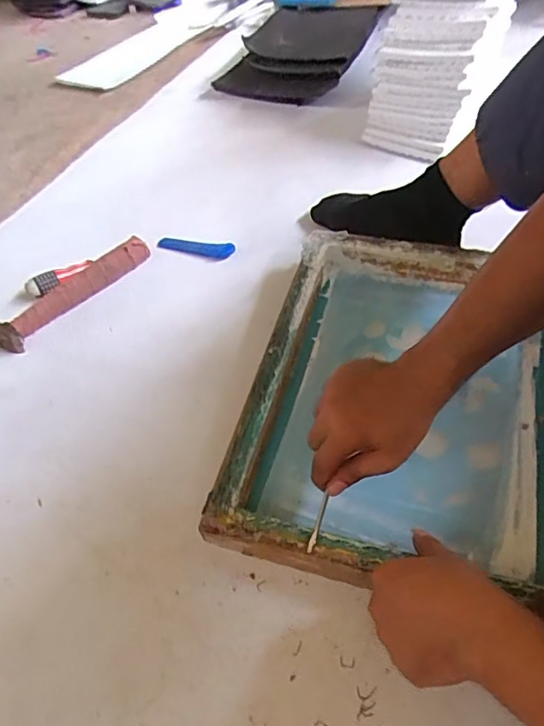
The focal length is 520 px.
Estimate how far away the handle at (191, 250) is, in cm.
83.1
